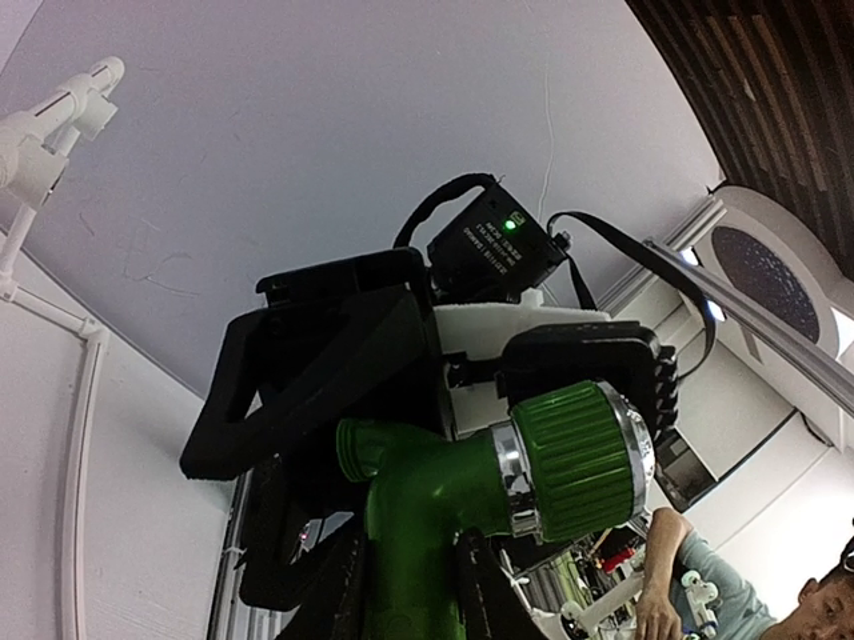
Suppose a caption reads 'the green spout at pixel [407, 522] appears on the right side of the ribbed knob at pixel [574, 458]'. Is the caption correct? Answer: No
If the wrist camera rolled 180 degrees about its lens axis, on which side of the green spout at pixel [407, 522] would the ribbed knob at pixel [574, 458] appear, right or left? Answer: Left
